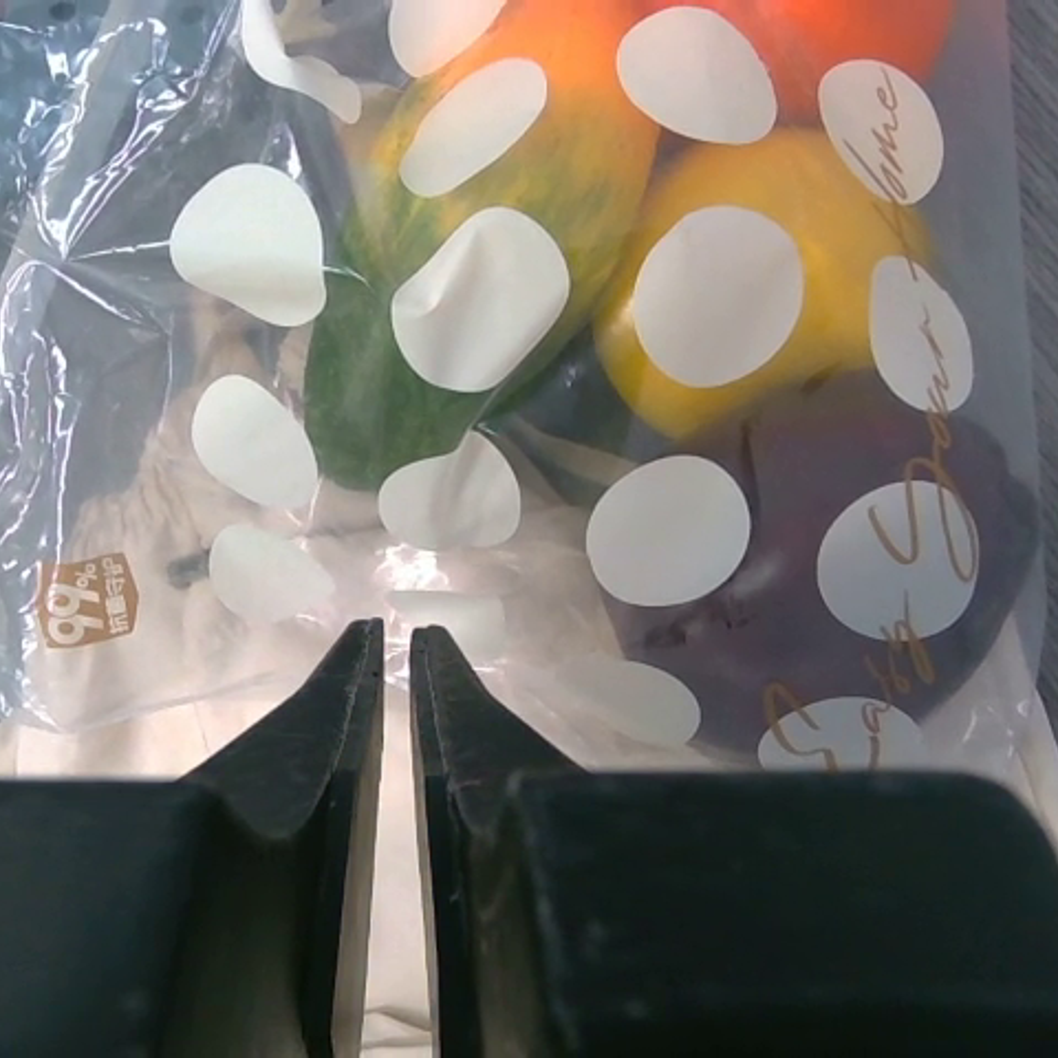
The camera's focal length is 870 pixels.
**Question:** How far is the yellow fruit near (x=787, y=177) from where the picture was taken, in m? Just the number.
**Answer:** 0.151

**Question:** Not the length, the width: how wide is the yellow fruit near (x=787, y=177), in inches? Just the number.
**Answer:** 1.7

